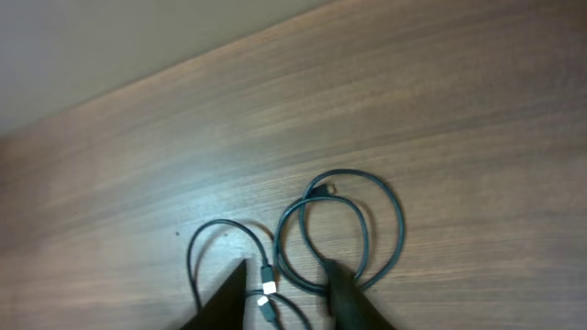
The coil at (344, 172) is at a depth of 0.361 metres.
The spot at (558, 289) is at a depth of 0.263 metres.
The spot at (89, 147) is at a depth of 0.555 metres.
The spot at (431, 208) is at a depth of 0.317 metres.
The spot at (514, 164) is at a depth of 0.299 metres.
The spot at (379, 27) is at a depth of 0.395 metres.
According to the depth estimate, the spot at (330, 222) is 0.353 metres from the camera.
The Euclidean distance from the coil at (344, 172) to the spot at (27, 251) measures 0.601 metres.
